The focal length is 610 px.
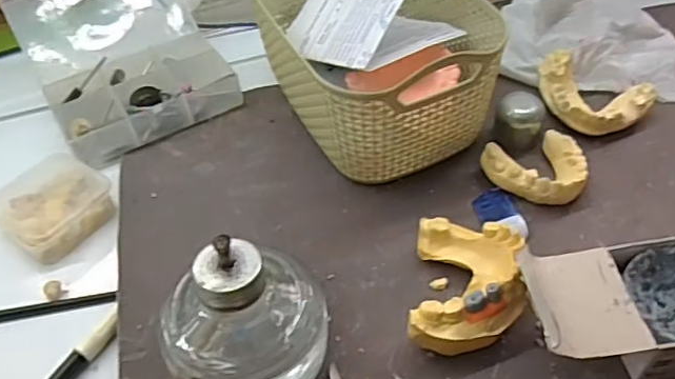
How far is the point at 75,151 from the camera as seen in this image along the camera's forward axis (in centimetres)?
38.4

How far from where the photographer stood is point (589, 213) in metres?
0.351

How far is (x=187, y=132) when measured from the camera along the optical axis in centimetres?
41.7

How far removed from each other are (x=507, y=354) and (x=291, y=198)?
0.154 m

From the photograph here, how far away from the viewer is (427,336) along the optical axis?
287 millimetres

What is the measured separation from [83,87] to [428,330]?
0.953 feet

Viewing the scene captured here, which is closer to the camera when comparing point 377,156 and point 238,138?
point 377,156

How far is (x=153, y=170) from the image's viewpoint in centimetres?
39.2

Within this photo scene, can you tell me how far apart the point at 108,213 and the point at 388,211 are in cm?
16.6

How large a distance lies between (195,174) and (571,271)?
23.1cm

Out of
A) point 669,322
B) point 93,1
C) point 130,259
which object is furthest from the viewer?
point 93,1

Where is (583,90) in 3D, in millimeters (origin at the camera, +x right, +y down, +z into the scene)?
(170, -69, 413)

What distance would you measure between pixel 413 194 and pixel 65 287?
0.668 ft

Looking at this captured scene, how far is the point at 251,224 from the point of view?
1.188 feet

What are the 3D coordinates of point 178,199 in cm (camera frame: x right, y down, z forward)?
(-9.6, 0.6, 37.4)

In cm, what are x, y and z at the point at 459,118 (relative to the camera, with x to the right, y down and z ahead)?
(7.1, -4.1, 35.1)

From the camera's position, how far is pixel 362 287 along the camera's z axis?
0.331 metres

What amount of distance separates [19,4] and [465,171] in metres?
0.326

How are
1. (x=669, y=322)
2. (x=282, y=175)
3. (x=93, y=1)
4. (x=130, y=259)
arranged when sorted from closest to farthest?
(x=669, y=322) < (x=130, y=259) < (x=282, y=175) < (x=93, y=1)

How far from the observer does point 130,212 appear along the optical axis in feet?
1.187

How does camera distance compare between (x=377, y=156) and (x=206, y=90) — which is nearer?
(x=377, y=156)

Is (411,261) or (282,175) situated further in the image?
(282,175)

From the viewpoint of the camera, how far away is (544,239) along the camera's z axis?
1.118 ft
